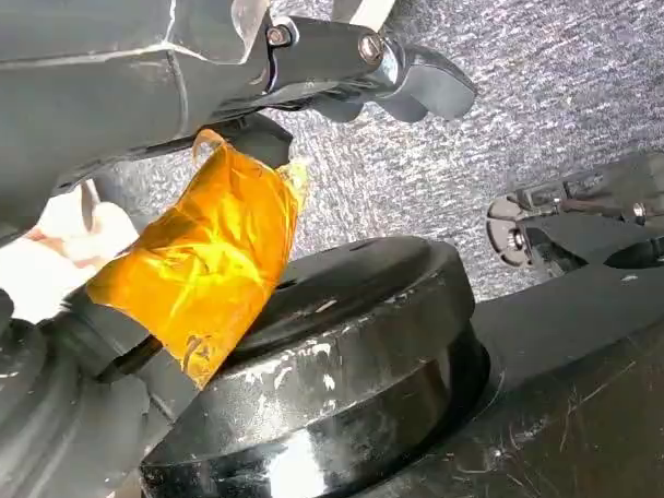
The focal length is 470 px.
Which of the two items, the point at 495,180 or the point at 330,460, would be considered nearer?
the point at 330,460

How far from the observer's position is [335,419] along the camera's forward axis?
85mm

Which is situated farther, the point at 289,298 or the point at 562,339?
the point at 562,339

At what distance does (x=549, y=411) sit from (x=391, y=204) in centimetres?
42.3

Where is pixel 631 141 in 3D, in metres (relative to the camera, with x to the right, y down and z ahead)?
(0.246, -0.088, 0.373)

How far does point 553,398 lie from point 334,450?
0.048 meters

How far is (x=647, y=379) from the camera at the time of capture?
0.346 ft

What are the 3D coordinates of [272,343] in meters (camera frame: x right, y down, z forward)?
(-0.010, 0.017, 0.083)

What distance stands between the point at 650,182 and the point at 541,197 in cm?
8.2

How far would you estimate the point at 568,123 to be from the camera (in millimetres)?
394

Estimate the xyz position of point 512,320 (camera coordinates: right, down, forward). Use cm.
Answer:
(5.5, 2.2, 13.9)

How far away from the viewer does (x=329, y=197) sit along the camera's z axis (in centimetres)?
55.0

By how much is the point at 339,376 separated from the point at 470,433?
31 millimetres

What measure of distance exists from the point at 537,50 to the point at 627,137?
0.103m

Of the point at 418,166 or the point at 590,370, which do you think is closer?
the point at 590,370

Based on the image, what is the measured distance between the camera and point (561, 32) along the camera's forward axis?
376 millimetres

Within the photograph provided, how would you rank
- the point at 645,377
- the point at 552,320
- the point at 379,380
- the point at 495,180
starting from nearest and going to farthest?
the point at 379,380
the point at 645,377
the point at 552,320
the point at 495,180

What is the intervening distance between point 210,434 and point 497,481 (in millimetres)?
55

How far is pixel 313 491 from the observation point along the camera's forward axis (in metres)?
0.086

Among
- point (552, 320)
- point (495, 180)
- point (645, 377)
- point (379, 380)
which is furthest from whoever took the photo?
point (495, 180)

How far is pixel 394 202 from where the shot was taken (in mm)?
507

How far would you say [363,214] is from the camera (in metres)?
0.534

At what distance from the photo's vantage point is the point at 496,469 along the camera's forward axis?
0.292ft
